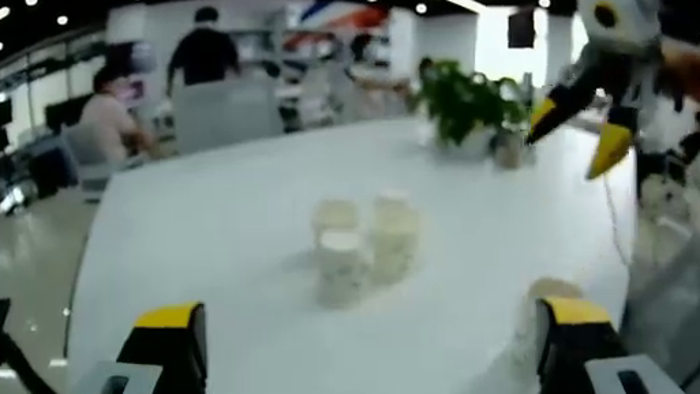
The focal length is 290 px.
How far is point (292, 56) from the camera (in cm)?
488.4
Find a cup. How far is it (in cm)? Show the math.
Location: (339, 251)
Edge pixels: (319, 269), (364, 266)
Size in pixels = √((364 - 319)² + (269 - 266)²) = 45 px
True size ≈ 5.4 cm
Depth = focal length · true size / size in pixels = 290 · 5.4 / 45 = 34.8 cm
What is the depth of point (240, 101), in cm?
107.3
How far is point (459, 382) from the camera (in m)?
0.233
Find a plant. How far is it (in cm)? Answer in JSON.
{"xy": [463, 101], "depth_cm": 76.6}
